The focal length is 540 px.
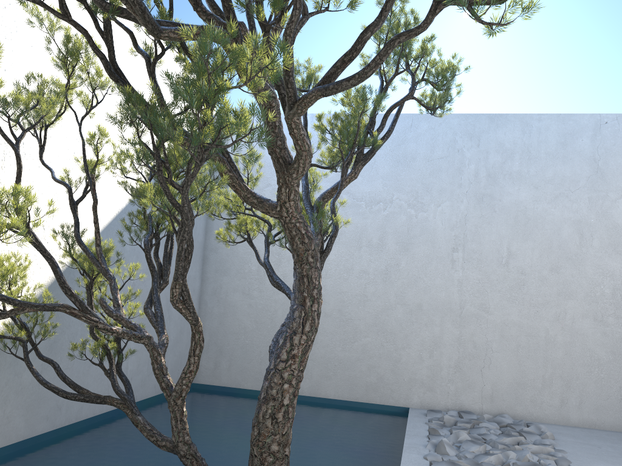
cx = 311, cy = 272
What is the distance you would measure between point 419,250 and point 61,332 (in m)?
3.10

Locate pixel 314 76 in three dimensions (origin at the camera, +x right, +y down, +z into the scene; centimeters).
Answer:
(2, -106, 292)

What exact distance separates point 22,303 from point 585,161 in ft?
15.1

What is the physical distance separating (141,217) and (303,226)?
101 centimetres

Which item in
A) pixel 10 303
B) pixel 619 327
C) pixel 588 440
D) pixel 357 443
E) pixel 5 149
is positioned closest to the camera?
pixel 10 303

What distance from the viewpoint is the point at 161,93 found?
219 cm

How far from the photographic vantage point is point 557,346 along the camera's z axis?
4.71 metres

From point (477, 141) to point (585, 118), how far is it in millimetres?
939

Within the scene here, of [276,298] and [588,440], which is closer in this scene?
[588,440]

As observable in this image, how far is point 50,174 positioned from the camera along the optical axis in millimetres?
3200

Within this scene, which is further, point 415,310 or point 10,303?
point 415,310

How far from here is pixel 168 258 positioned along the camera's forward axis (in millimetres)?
2786

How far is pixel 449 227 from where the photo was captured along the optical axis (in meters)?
4.96

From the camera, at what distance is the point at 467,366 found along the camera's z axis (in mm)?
4855

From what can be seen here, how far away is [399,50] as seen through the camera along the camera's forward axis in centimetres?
256

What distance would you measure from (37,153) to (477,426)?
145 inches

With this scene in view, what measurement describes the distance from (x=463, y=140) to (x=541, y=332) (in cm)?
188

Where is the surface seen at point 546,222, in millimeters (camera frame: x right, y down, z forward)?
(2102, -442, 4786)

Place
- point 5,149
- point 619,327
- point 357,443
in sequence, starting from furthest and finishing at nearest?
point 619,327
point 357,443
point 5,149

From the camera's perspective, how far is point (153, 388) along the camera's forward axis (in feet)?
15.1

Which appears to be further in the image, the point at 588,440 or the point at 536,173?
the point at 536,173

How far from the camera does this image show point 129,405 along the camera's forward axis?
2467 mm

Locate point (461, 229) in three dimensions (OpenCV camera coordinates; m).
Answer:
(1.38, -0.39, 4.94)
